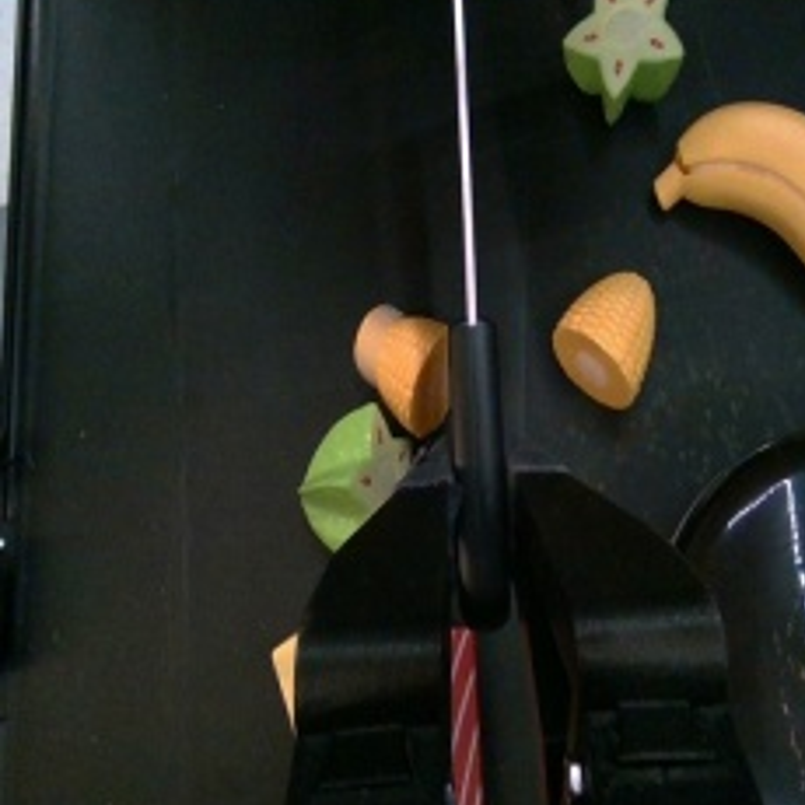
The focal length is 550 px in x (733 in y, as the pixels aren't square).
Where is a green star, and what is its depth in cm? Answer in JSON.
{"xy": [624, 43], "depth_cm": 23.4}
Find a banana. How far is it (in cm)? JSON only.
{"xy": [789, 190], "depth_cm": 21.3}
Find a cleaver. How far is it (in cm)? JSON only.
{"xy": [481, 467], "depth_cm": 11.5}
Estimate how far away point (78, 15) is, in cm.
34.7
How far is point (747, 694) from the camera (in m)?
0.152
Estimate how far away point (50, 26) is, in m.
0.350
